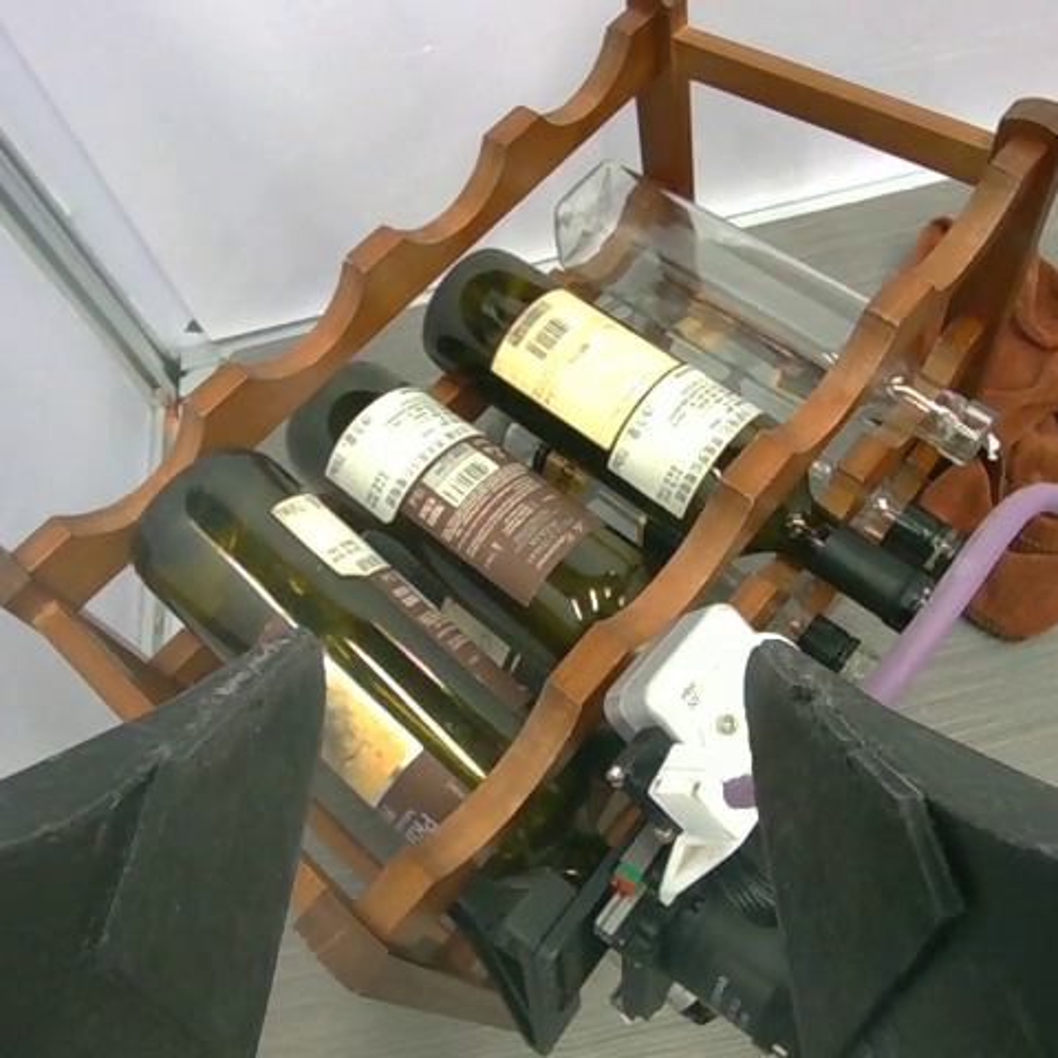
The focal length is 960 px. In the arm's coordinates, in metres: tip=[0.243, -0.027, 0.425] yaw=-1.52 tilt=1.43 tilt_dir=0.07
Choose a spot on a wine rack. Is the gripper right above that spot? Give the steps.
Wine rack: at (380, 937)
Where the gripper would land: (622, 867)
Error right in the picture ≈ -0.072 m
Error up in the picture ≈ -0.017 m
Picture right, in the arm's axes = (cos(yaw), sin(yaw)) = (cos(-1.52), sin(-1.52)) = (0.051, -0.999)
Picture up, in the arm's axes = (-sin(yaw), cos(yaw)) = (0.999, 0.051)
Move = error right × picture right + error up × picture up = -0.072 × (0.051, -0.999) + (-0.017) × (0.999, 0.051) = (-0.021, 0.071) m
New position = tip + move = (0.243, -0.027) + (-0.021, 0.071) = (0.222, 0.044) m
Length of the move = √((-0.021)² + 0.071²) = 0.074 m
Lined up (within 0.02 m)? 0.074 ≥ 0.02, so no
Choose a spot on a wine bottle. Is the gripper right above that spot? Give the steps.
Wine bottle: at (252, 560)
Where the gripper would land: (622, 867)
Error right in the picture ≈ -0.132 m
Error up in the picture ≈ 0.115 m
Picture right, in the arm's axes = (cos(yaw), sin(yaw)) = (cos(-1.52), sin(-1.52)) = (0.051, -0.999)
Picture up, in the arm's axes = (-sin(yaw), cos(yaw)) = (0.999, 0.051)
Move = error right × picture right + error up × picture up = -0.132 × (0.051, -0.999) + 0.115 × (0.999, 0.051) = (0.108, 0.138) m
New position = tip + move = (0.243, -0.027) + (0.108, 0.138) = (0.351, 0.111) m
Length of the move = √(0.108² + 0.138²) = 0.175 m
Lined up (within 0.02 m)? 0.175 ≥ 0.02, so no
